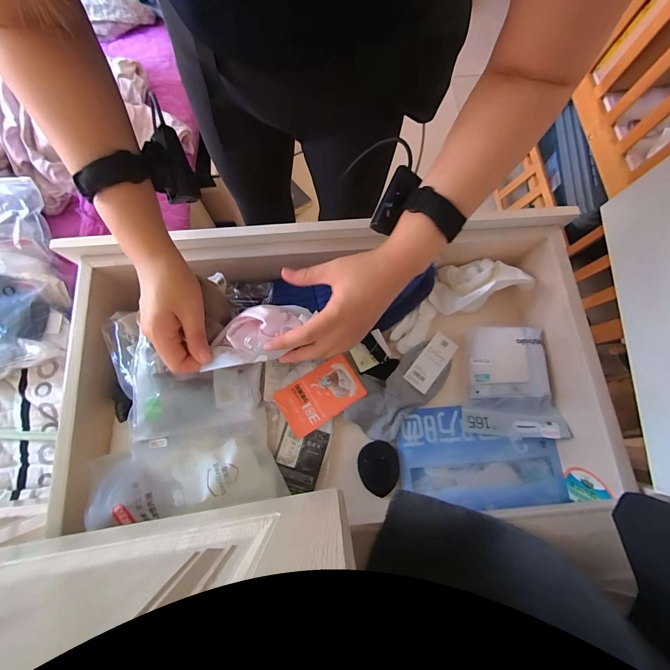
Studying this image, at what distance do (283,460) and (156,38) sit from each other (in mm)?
1171

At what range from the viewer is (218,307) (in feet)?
1.14

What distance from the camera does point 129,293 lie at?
0.46 metres

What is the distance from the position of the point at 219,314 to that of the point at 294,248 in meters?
0.16

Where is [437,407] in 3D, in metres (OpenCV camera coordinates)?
(0.164, 0.115, 0.483)

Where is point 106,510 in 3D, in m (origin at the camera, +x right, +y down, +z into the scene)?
(-0.275, 0.211, 0.363)

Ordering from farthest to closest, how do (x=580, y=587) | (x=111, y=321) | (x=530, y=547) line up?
1. (x=111, y=321)
2. (x=530, y=547)
3. (x=580, y=587)

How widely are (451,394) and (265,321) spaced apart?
0.33 metres

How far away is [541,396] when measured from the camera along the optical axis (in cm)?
45.3

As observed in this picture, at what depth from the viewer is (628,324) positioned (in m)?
0.37

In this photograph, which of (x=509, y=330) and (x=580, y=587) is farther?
(x=509, y=330)

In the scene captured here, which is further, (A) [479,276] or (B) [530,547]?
(A) [479,276]

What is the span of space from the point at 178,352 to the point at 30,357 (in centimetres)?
52.0

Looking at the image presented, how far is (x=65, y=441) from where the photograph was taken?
36.7cm

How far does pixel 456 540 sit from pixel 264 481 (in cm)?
25.2

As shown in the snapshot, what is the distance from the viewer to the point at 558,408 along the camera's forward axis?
444 mm

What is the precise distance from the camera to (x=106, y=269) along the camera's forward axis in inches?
17.35

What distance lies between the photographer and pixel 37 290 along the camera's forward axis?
1.959 feet

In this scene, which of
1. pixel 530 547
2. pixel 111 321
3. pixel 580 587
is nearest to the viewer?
pixel 580 587

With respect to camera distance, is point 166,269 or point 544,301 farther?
point 544,301

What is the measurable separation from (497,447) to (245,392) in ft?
1.25

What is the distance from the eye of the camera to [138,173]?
0.29 metres

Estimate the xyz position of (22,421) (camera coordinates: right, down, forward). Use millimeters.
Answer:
(-642, 177, 621)
